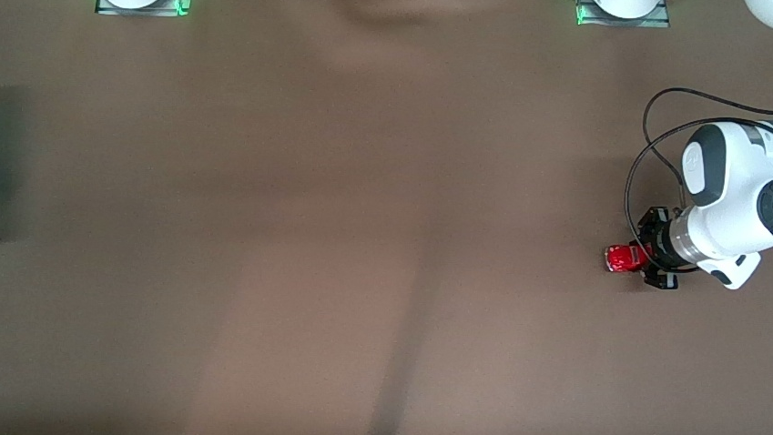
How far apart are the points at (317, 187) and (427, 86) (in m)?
0.306
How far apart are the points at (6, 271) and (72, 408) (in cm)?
28.7
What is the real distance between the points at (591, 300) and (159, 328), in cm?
76.4
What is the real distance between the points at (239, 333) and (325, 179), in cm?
32.4
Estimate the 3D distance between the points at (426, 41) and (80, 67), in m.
0.710
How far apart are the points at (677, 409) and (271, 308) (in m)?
0.713
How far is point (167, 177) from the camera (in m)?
1.136
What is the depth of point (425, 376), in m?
1.016
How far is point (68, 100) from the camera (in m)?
1.190
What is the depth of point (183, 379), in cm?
101.6
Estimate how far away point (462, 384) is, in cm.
101.2
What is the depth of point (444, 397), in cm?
100.6
